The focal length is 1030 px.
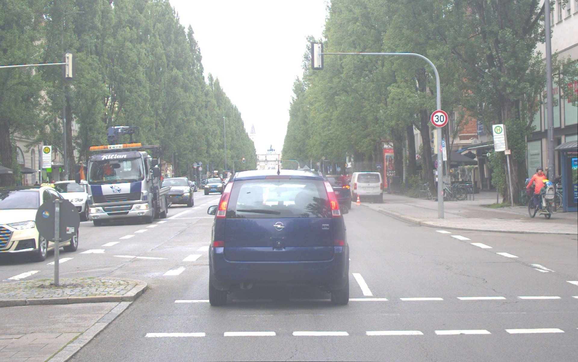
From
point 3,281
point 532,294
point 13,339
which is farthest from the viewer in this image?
point 3,281

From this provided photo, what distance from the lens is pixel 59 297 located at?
13.1 m

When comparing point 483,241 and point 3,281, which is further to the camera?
point 483,241

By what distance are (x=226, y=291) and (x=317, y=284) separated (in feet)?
3.40

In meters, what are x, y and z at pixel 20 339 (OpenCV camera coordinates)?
(-2.59, 1.57, 10.03)

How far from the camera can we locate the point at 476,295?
1362cm

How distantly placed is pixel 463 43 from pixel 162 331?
3542 centimetres

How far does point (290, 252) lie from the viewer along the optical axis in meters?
11.5

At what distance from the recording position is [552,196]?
33947mm

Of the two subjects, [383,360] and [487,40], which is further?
[487,40]

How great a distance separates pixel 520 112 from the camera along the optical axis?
4421cm

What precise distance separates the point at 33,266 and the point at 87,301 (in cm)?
712

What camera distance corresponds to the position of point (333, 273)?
11.5 meters

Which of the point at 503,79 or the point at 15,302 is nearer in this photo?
the point at 15,302

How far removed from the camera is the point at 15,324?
11260 mm

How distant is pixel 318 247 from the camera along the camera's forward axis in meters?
11.5

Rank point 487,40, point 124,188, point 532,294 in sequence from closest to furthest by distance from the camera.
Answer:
point 532,294 < point 124,188 < point 487,40

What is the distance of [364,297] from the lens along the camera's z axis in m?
13.3

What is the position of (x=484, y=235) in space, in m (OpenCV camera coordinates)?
(5.39, 1.57, 28.20)

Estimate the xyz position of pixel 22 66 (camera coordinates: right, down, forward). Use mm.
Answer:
(-13960, -5796, 54410)

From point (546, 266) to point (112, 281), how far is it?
7714 mm

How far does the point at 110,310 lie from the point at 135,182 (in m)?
24.5

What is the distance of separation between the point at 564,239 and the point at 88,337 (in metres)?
18.3
